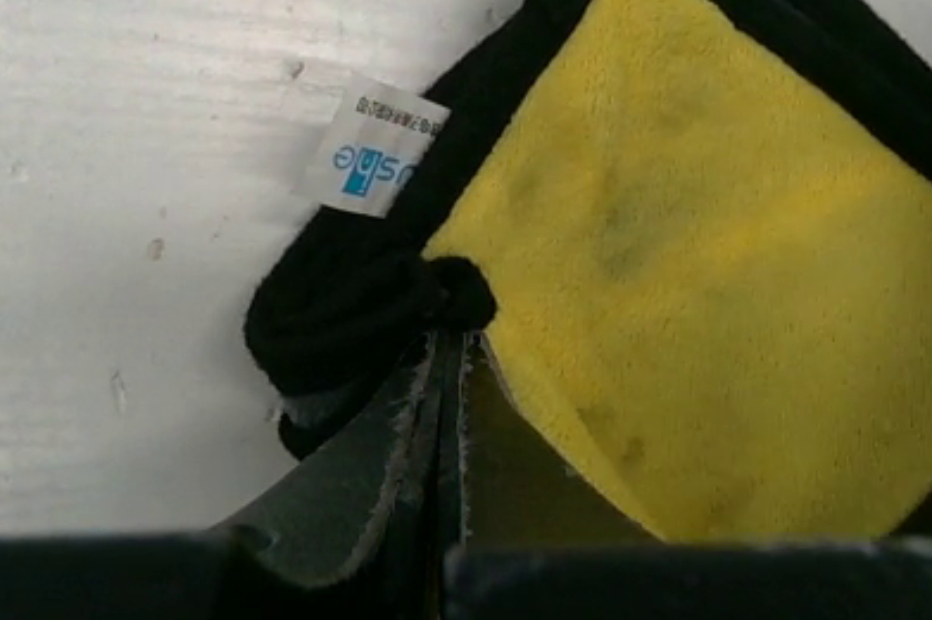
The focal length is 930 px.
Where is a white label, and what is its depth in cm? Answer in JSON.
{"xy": [381, 131], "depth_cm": 14.7}
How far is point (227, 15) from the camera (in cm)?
14.9
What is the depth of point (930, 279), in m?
0.177
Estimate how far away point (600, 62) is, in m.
0.160
